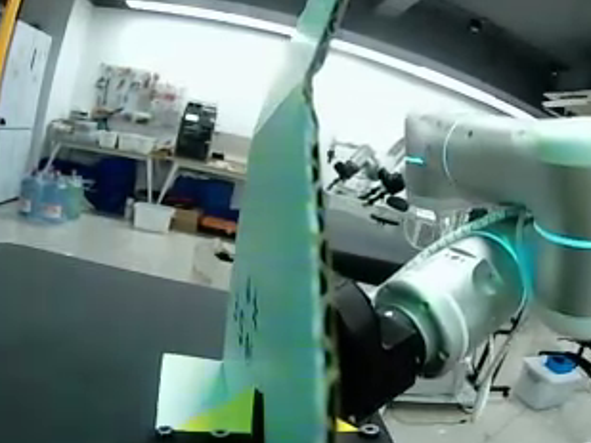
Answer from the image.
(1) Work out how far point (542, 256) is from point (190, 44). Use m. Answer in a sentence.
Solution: Between point (542, 256) and point (190, 44), the distance is 5.07 m.
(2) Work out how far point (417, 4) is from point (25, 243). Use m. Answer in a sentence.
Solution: Between point (417, 4) and point (25, 243), the distance is 4.85 m.
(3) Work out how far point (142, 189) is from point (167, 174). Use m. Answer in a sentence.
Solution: Between point (142, 189) and point (167, 174), the distance is 0.34 m.
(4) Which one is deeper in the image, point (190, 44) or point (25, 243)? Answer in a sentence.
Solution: In this photo, of point (25, 243) and point (190, 44), the more distant one is point (190, 44).
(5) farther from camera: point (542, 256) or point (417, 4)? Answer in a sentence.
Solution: Comparing how far point (542, 256) and point (417, 4) are from the camera, the farther is point (417, 4).
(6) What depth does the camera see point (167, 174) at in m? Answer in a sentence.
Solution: Seen from the camera, point (167, 174) lies at a depth of 4.41 m.
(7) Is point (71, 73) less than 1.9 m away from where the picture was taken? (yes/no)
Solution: No
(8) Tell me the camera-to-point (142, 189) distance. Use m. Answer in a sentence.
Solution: From the viewpoint of this photo, point (142, 189) is 4.39 m away.
